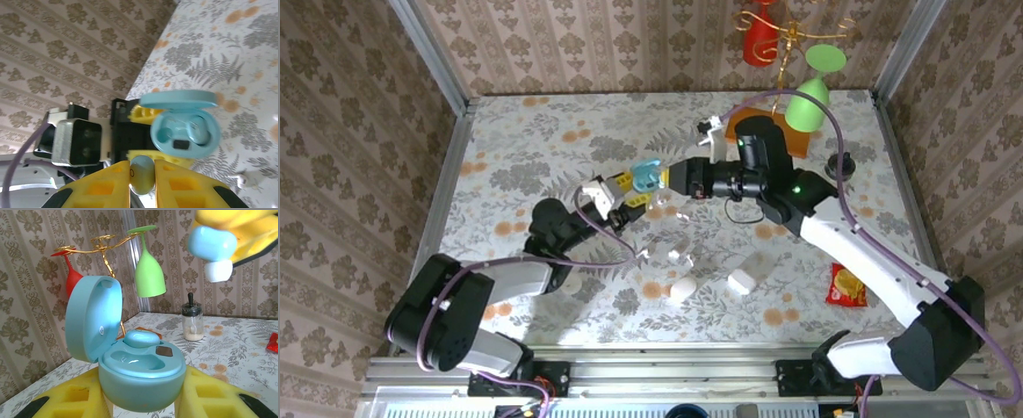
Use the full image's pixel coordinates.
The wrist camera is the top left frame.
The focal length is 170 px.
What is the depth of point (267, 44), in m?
0.357
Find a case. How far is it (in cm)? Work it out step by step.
Position in the image: (184, 130)
Edges: (151, 128), (216, 121)
Apparent size = √((216 − 151)² + (128 − 121)²) = 65 px
Real size ≈ 5.6 cm
Depth = focal length × real size ÷ apparent size = 170 × 5.6 ÷ 65 = 14.6 cm
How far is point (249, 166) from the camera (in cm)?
30.0
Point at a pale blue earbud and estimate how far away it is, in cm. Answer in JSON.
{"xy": [142, 176], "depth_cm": 8.5}
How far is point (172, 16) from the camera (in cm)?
66.8
